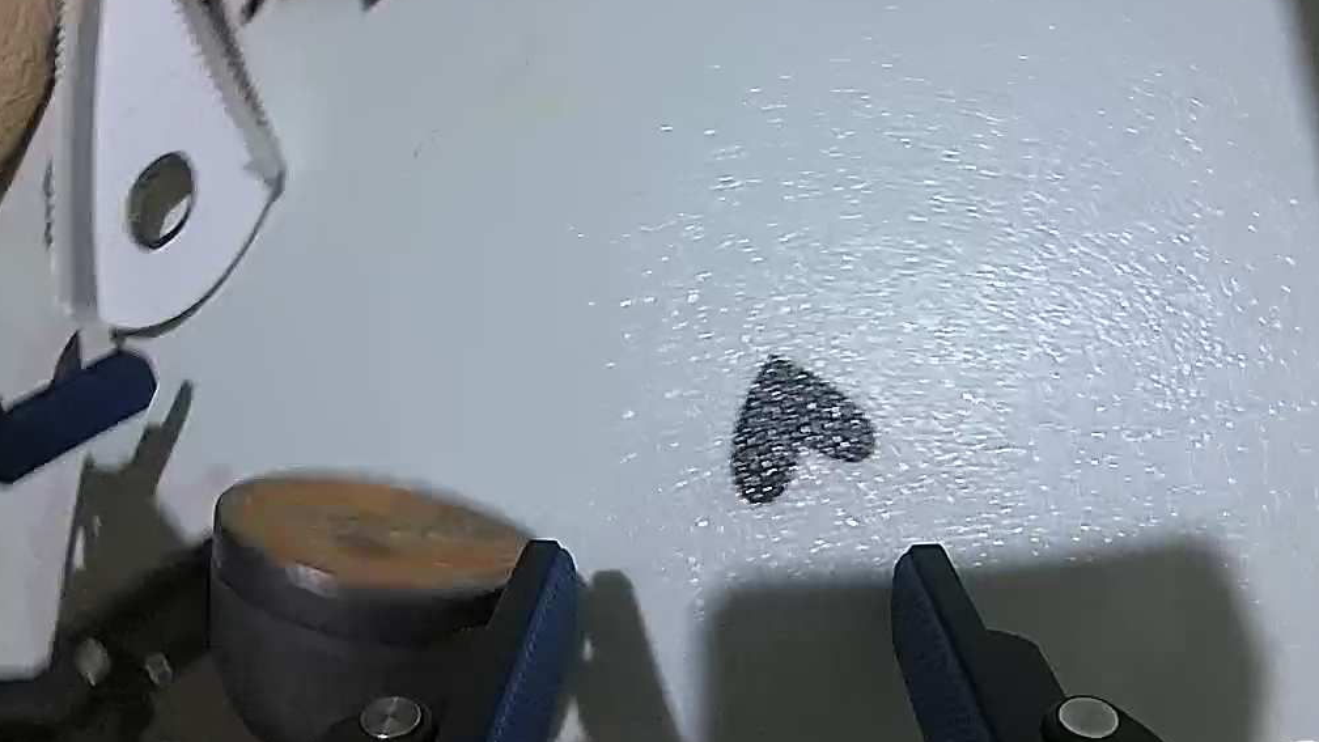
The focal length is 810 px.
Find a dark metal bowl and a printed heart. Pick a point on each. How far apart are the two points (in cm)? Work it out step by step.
Dark metal bowl: pixel (360, 592), depth ≈ 9.9 cm
Printed heart: pixel (798, 428), depth ≈ 13.9 cm
Gap across the image ≈ 6.5 cm
Depth gap = 13.9 − 9.9 = 4.0 cm
Straight-line distance = √(gap across the image² + depth gap²) = √(6.5² + 4.0²) = 7.6 cm
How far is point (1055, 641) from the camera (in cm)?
11.9
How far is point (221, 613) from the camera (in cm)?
10.6
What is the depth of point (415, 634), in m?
0.102
